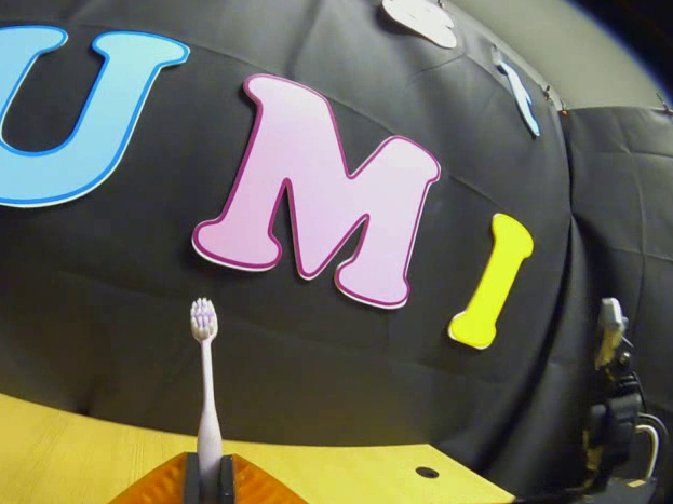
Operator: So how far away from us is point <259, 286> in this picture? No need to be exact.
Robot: About 448 millimeters from the camera.
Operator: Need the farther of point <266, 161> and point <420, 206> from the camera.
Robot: The more distant is point <420, 206>.
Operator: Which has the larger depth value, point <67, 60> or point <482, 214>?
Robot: Point <482, 214>, I'd say.
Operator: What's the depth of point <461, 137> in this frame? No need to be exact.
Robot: The depth is 625 millimeters.
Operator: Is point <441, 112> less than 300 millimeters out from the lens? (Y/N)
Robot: N
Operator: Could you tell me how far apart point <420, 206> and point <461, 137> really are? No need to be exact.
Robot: Close to 213 millimeters.
